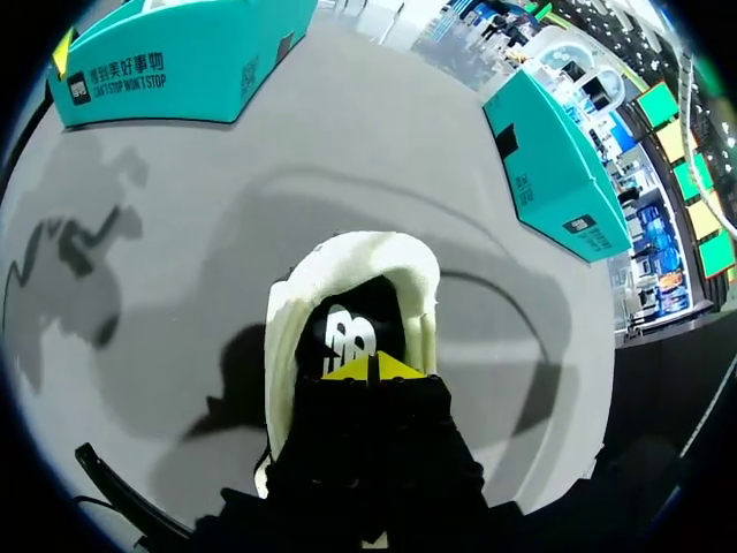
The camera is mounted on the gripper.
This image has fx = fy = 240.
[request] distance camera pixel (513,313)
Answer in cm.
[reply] 26.4
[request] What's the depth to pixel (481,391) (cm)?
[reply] 21.8
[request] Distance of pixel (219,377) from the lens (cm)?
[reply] 13.9
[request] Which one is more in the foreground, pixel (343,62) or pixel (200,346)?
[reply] pixel (200,346)
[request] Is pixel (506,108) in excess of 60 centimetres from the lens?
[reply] No.
